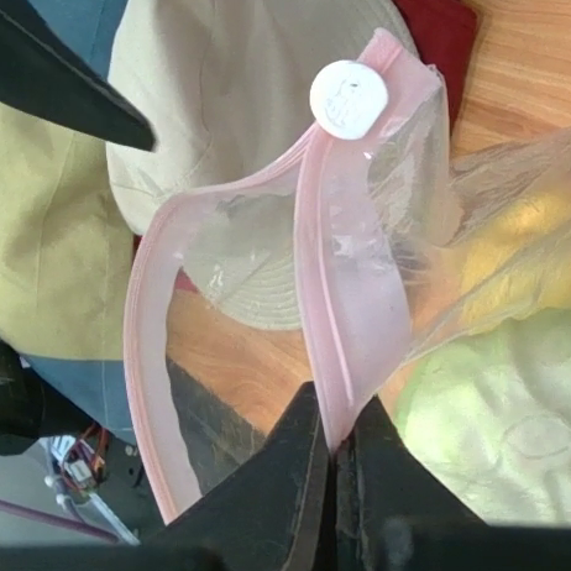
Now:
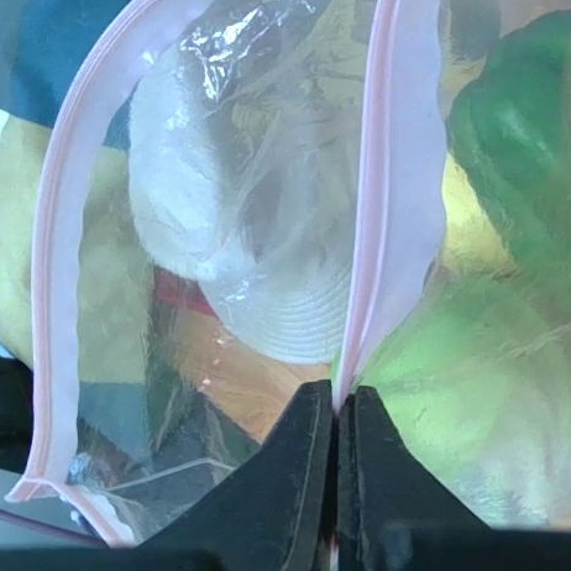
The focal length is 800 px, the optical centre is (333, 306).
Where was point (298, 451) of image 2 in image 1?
on the gripper
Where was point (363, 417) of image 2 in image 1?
on the gripper
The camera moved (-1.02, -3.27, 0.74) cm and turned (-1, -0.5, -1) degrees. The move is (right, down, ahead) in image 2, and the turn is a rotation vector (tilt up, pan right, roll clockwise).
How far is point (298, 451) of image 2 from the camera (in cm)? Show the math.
Same point in image 1: it moves with the camera, so can't triangulate
Depth by eye ≈ 10.7 cm
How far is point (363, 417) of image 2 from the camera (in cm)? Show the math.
Same point in image 1: it moves with the camera, so can't triangulate
Depth by eye ≈ 12.2 cm
